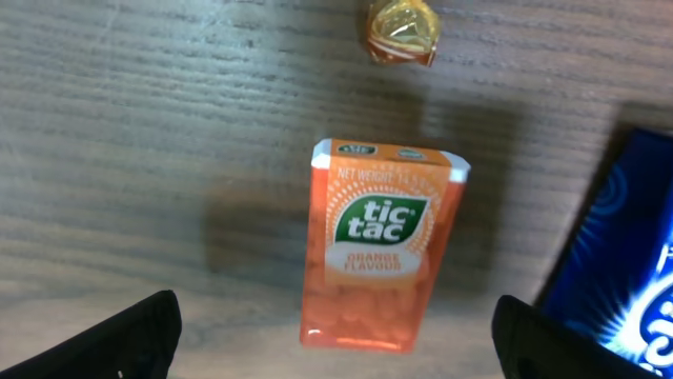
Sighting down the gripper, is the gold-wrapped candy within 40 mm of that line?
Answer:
Nope
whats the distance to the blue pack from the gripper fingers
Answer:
Distance is 78 mm.
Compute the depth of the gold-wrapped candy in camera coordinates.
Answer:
That's 78 mm.
